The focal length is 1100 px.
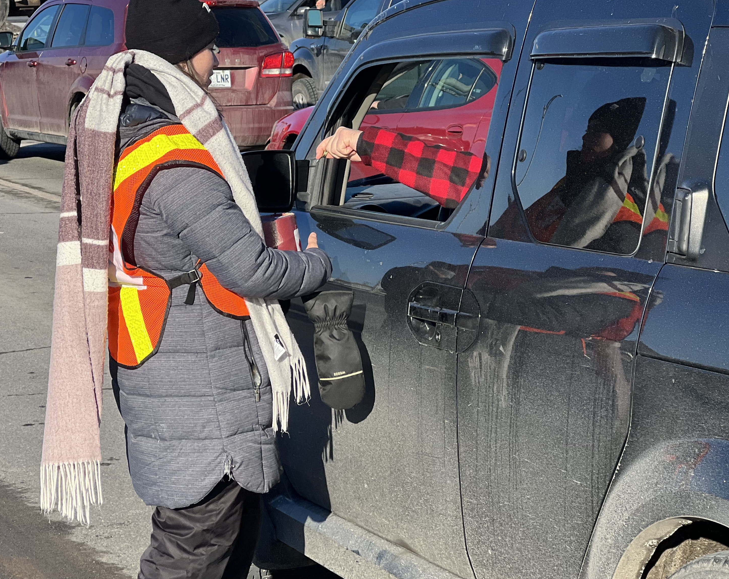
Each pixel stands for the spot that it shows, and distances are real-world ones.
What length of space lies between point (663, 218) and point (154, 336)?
1217 mm

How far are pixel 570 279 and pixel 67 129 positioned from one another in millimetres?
11560

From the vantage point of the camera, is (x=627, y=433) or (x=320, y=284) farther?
(x=320, y=284)

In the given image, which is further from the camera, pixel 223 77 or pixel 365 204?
pixel 223 77

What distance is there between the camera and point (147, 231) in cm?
262

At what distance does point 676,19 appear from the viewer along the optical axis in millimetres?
2320

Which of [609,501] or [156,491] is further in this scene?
[156,491]

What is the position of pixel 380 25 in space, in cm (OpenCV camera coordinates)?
(5, -77, 322)

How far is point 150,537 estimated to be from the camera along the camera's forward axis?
4033mm

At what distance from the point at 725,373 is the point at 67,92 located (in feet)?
39.2

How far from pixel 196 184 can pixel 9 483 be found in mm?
2643

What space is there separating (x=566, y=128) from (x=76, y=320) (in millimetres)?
1253

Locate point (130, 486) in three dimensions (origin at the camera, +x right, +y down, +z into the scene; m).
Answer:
(-1.00, 0.85, 4.71)

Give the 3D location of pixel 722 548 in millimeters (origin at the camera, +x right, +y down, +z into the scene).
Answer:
(718, 521, 2211)

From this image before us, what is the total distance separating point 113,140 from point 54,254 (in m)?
6.66

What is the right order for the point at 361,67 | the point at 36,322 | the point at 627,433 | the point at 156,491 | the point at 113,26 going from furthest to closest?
the point at 113,26, the point at 36,322, the point at 361,67, the point at 156,491, the point at 627,433

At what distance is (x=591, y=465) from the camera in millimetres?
2317

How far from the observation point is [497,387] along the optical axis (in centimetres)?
251

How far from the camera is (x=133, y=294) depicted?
8.88 ft

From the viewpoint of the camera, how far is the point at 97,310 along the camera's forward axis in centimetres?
264

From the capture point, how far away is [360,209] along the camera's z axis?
3413 mm

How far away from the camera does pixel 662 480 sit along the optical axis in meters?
2.16

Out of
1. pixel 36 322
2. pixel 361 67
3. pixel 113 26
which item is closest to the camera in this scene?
pixel 361 67
